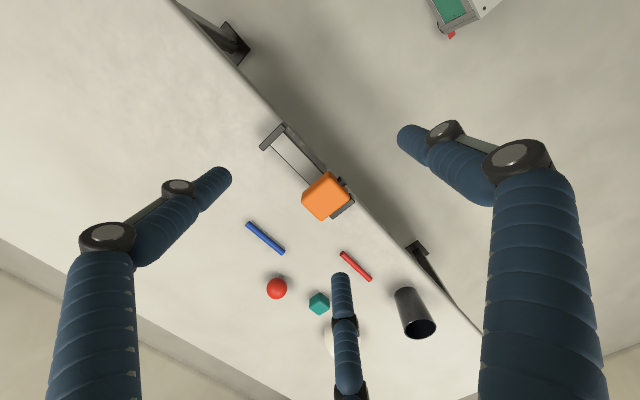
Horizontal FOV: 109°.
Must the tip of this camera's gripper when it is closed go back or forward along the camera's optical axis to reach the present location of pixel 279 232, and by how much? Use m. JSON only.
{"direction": "forward", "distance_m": 0.458}

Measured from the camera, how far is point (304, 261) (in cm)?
66.8

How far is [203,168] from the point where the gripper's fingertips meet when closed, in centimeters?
47.8

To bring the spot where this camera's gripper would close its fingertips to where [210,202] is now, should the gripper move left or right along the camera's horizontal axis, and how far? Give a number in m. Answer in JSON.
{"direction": "left", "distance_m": 0.062}

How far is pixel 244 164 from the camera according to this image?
1.784 feet

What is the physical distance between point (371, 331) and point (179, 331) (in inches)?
26.04

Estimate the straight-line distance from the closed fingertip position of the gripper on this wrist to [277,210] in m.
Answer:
0.44

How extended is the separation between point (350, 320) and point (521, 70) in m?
1.56

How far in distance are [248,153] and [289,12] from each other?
2.950 ft

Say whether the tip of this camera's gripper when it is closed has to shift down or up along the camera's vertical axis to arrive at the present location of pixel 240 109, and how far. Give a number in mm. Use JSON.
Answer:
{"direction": "up", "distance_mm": 196}

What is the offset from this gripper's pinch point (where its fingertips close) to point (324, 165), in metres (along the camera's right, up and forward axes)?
(0.009, 0.086, 0.386)

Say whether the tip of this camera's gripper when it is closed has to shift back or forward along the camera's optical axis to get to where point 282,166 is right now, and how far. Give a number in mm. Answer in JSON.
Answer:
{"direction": "forward", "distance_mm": 379}

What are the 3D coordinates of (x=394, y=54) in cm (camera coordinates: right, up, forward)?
(35.8, 69.9, 111.5)

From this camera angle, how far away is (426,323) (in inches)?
25.89

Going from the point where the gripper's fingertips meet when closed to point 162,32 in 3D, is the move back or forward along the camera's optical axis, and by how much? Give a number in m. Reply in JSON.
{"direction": "forward", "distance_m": 0.267}

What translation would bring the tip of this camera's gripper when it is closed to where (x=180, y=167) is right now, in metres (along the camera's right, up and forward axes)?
(-0.331, 0.080, 0.380)

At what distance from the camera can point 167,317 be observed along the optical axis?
76.8 centimetres

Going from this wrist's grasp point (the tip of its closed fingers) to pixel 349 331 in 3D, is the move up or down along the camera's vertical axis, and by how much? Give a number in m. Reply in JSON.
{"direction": "down", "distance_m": 0.081}

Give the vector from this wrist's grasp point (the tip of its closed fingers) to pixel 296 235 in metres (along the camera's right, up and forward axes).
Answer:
(-0.066, -0.093, 0.462)

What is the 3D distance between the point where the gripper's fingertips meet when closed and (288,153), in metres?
0.36
